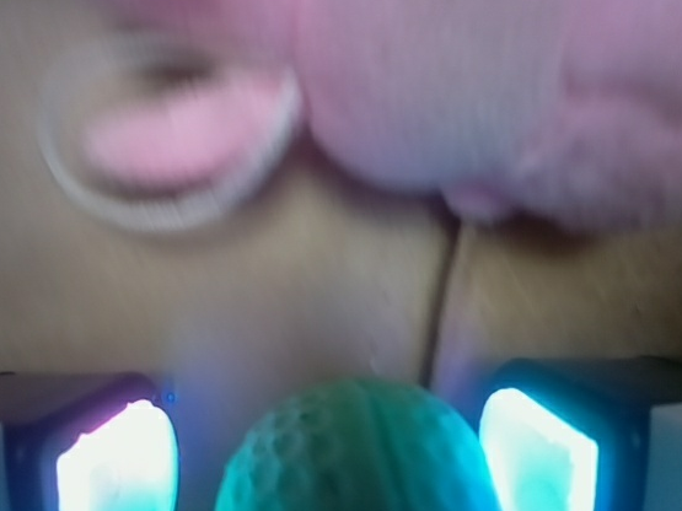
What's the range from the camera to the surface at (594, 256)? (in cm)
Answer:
8.0 centimetres
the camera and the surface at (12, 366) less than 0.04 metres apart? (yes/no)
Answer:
no
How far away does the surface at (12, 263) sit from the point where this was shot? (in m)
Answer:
0.059 metres
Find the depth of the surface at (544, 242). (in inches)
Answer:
3.1 inches
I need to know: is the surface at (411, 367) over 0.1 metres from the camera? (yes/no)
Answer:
no
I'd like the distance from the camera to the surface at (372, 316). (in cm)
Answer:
7.3 centimetres
